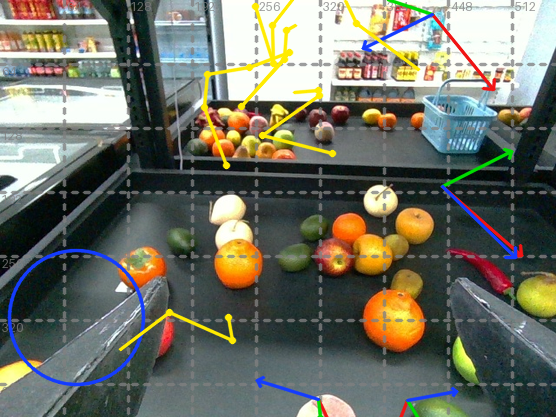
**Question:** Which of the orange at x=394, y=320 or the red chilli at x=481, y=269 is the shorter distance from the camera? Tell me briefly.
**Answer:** The orange is in front.

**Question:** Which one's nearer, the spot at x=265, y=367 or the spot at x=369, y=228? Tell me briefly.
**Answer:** The spot at x=265, y=367 sits closer.

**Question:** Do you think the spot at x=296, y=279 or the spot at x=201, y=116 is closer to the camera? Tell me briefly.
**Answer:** That's the spot at x=296, y=279.

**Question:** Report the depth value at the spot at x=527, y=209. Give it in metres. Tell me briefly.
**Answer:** It's 0.945 meters away.

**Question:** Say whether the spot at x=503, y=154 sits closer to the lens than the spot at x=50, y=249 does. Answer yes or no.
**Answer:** no

